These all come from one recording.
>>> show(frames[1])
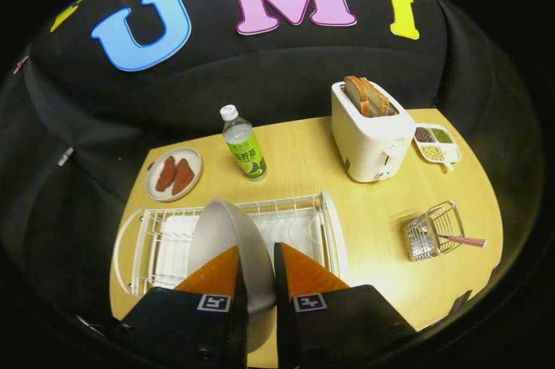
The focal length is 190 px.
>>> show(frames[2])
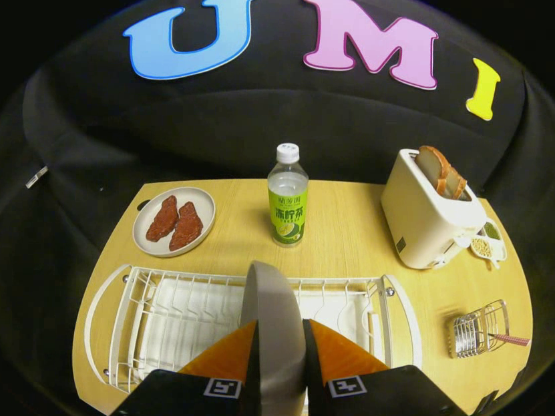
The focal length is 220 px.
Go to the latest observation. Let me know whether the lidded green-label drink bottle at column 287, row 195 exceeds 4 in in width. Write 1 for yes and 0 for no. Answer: 0
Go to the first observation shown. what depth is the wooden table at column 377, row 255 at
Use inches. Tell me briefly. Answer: It's roughly 11.5 in from the lens.
